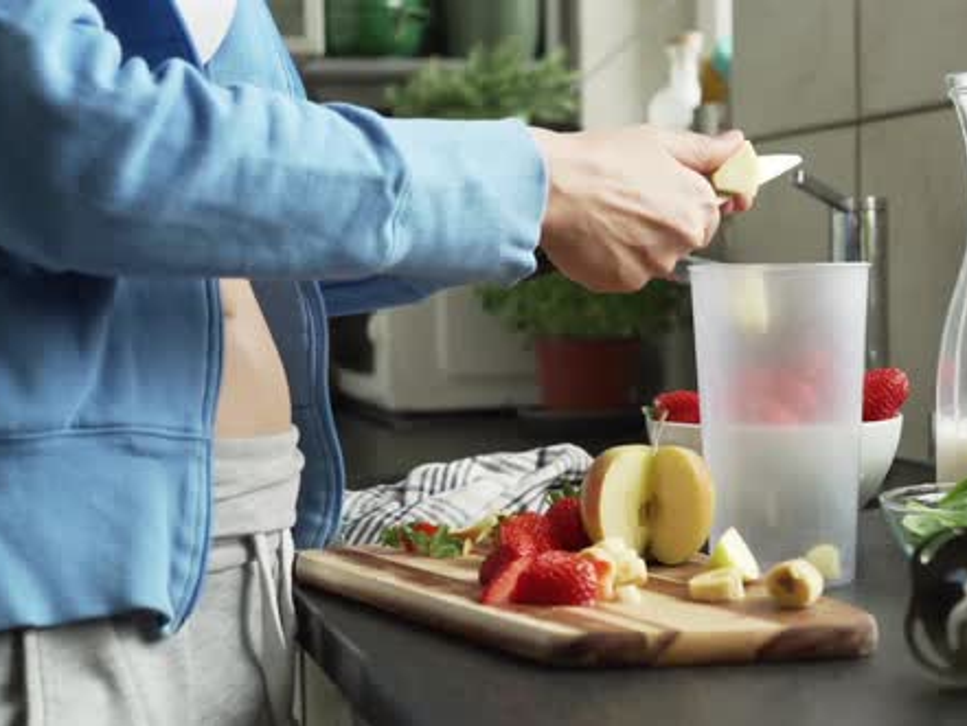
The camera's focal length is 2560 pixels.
Operator: what depth is the terracotta flower pot at
[m] Digits only.
Robot: 2.79
Operator: Which object, the halved apple seen at x=650, y=501 or the striped kitchen towel, has more distance to the camera?
Robot: striped kitchen towel
Operator: What's the 3D distance the halved apple seen at x=650, y=501 to the white bowl seen at x=869, y=448, in m? Digits only.
Robot: 0.21
Operator: Tell me if the point at x=555, y=88 is farther away than the white bowl. Return a boolean.
Robot: True
Operator: Can you see whether the point at x=53, y=218 or the point at x=595, y=42 is farther from the camera?
Robot: point at x=595, y=42
Operator: Please verify whether the lens is less than 0.89 m from the point at x=33, y=303. Return a boolean.
Robot: False
Operator: Please determine how far apart the point at x=53, y=218 and the terracotta flower pot seen at x=588, y=373 are. [m] Digits only.
Robot: 1.61
